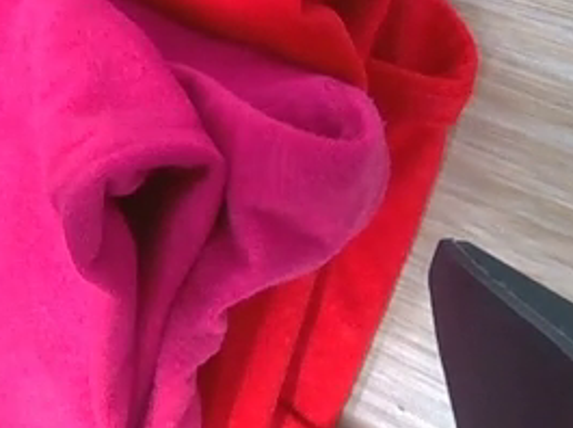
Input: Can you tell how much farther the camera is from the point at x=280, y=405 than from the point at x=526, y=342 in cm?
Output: about 9.7 cm
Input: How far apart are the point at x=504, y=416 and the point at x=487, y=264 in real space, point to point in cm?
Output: about 2.5 cm
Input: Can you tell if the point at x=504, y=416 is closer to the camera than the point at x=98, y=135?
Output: yep
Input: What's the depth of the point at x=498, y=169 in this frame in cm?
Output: about 19.1 cm
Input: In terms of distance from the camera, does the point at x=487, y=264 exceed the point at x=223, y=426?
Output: nope
